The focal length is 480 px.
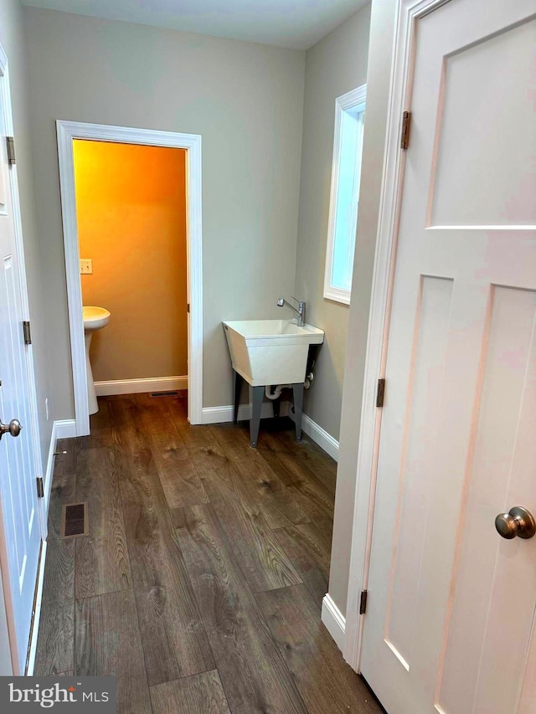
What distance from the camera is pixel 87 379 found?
3.67m

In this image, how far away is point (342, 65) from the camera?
2.95 metres

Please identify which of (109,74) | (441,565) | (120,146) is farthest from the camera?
(120,146)

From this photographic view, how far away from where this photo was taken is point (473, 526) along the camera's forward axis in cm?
112

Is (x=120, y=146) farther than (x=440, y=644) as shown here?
Yes

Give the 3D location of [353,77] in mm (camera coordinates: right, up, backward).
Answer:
(497, 1635, -2828)

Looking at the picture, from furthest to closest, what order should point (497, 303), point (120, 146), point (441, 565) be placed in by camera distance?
1. point (120, 146)
2. point (441, 565)
3. point (497, 303)

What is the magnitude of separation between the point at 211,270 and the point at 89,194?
4.53 ft

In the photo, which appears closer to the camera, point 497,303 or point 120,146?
point 497,303

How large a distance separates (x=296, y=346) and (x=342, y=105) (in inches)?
60.2

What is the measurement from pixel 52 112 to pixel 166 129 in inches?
27.3

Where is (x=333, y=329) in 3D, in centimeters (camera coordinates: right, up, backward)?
(44, 18, -323)

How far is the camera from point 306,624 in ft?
6.09

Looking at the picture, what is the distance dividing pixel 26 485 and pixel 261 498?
51.7 inches

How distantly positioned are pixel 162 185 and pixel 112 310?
118 centimetres

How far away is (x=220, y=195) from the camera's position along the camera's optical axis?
3.44 m

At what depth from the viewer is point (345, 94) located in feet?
9.56

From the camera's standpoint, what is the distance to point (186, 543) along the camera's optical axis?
2.33 metres

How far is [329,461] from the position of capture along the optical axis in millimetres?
3262

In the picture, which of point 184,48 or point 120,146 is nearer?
point 184,48

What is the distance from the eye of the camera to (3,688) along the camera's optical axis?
3.72 ft

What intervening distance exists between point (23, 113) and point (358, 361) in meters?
2.25

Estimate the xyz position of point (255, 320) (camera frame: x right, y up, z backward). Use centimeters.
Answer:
(-10, 28, -373)
